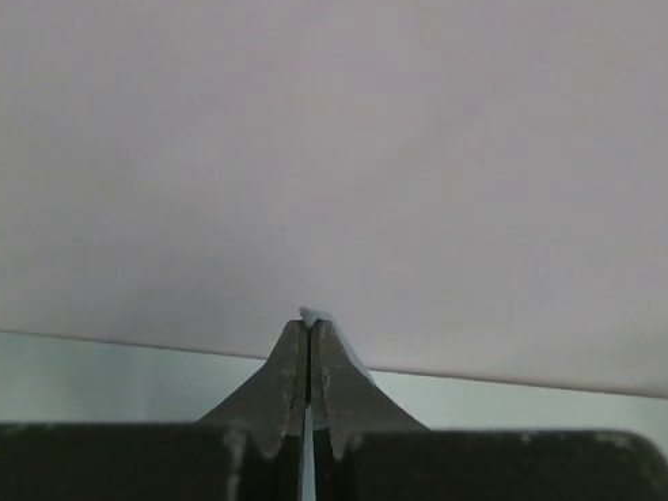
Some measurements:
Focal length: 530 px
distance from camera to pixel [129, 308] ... 27.4 centimeters
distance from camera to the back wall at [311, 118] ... 16.5 centimeters
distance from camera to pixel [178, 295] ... 26.4 centimeters
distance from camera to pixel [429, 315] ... 30.1 centimeters
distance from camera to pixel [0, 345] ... 28.8 centimeters
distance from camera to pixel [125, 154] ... 17.4 centimeters
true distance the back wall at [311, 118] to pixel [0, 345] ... 23.6 centimeters
